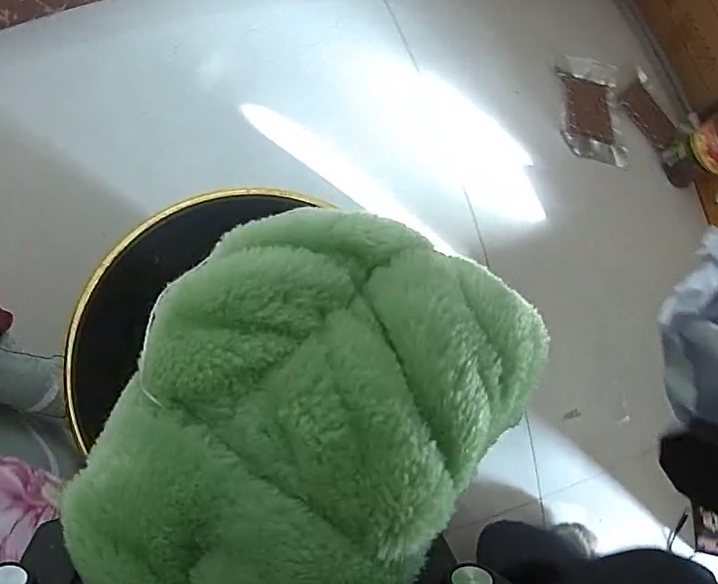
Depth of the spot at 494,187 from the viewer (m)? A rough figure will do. About 0.53 meters
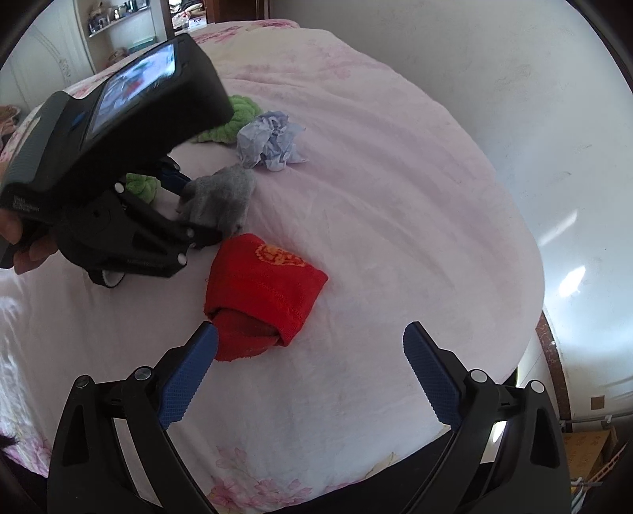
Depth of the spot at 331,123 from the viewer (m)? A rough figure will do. About 0.25 meters
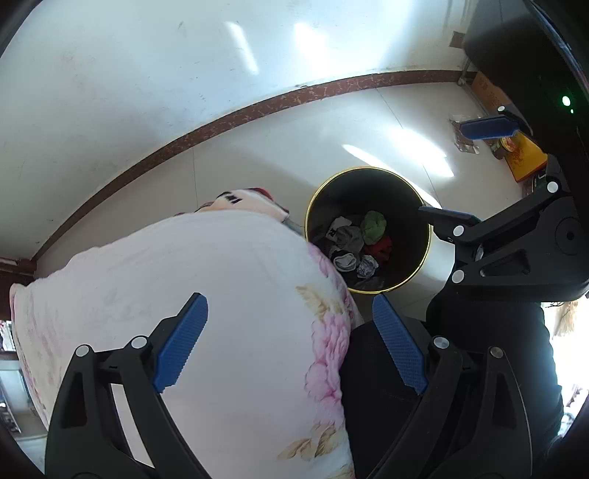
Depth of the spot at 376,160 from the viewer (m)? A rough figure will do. About 0.63 meters
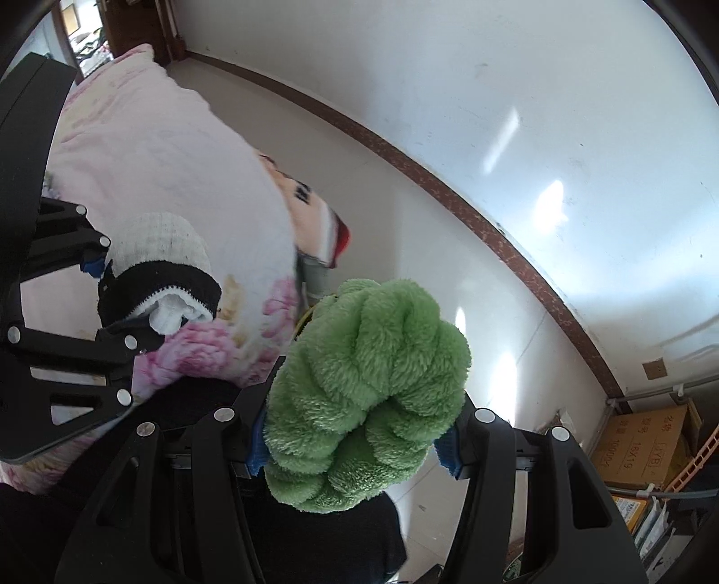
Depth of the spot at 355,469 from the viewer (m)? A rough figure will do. About 0.07 meters
